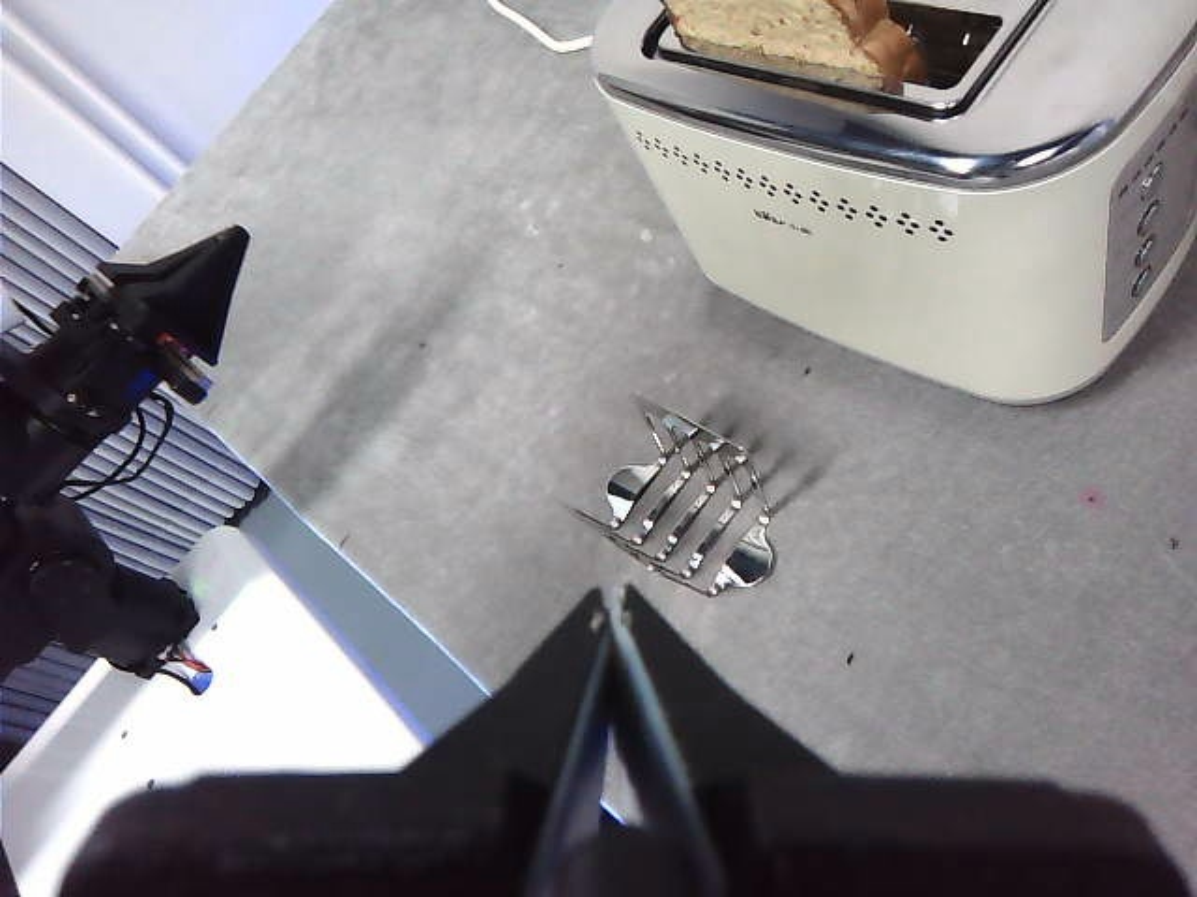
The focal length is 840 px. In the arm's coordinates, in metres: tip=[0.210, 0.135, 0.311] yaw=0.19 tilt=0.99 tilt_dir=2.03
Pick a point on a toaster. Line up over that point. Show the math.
Toaster: at (979, 225)
Spot straight below the gripper: (868, 873)
Gap right in the picture: about 0.086 m
Gap up in the picture: about 0.191 m
Picture right, in the arm's axes = (cos(yaw), sin(yaw)) = (cos(0.19), sin(0.19)) = (0.982, 0.189)
Picture up, in the arm's axes = (-sin(yaw), cos(yaw)) = (-0.189, 0.982)
Move = gap right * picture right + gap up * picture up = 0.086 * (0.982, 0.189) + 0.191 * (-0.189, 0.982) = (0.048, 0.204) m
New position = tip + move = (0.210, 0.135) + (0.048, 0.204) = (0.258, 0.339) m
Distance to move = sqrt(0.048^2 + 0.204^2) = 0.210 m
Lined up before moving (within 0.02 m)? 0.210 >= 0.02, so no
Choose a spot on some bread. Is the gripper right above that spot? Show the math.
Bread: at (850, 42)
Spot straight below the gripper: (868, 873)
Gap right in the picture: about 0.054 m, after correcting for the viewing angle (in raw pixels, the point is left of the landing spot)
Gap up in the picture: about 0.250 m
Picture right, in the arm's axes = (cos(yaw), sin(yaw)) = (cos(0.19), sin(0.19)) = (0.982, 0.189)
Picture up, in the arm's axes = (-sin(yaw), cos(yaw)) = (-0.189, 0.982)
Move = gap right * picture right + gap up * picture up = 0.054 * (0.982, 0.189) + 0.250 * (-0.189, 0.982) = (0.006, 0.256) m
New position = tip + move = (0.210, 0.135) + (0.006, 0.256) = (0.216, 0.391) m
Distance to move = sqrt(0.006^2 + 0.256^2) = 0.256 m
Lined up (within 0.02 m)? 0.256 >= 0.02, so no
